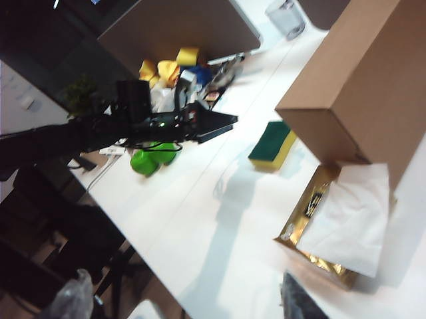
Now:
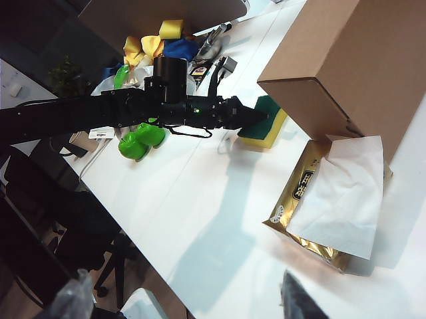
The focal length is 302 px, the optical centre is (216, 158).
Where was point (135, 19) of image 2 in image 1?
[153, 44]
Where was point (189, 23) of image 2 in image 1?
[205, 52]
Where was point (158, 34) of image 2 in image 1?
[174, 60]
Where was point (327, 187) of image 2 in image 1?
[336, 208]
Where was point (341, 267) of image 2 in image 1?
[347, 284]
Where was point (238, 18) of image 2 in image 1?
[251, 50]
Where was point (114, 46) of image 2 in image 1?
[128, 68]
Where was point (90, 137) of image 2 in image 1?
[100, 152]
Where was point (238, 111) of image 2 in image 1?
moved
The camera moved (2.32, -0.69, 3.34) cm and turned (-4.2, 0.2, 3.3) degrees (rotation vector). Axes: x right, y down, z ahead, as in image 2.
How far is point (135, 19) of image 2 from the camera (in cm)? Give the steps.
Same point in image 1: (153, 44)
Lens distortion: small
With the camera's turn undone = (153, 44) rotated by (4.2, -0.2, -3.3) degrees = (143, 22)
Shift in x = 143 - 135 = 8 px, too small to triangulate
Depth by eye ≈ 126.0 cm
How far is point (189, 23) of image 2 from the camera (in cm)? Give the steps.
Same point in image 1: (205, 52)
Lens distortion: small
With the camera's turn undone = (205, 52) rotated by (4.2, -0.2, -3.3) degrees = (197, 27)
Shift in x = 197 - 189 = 8 px, too small to triangulate
Depth by eye ≈ 109.4 cm
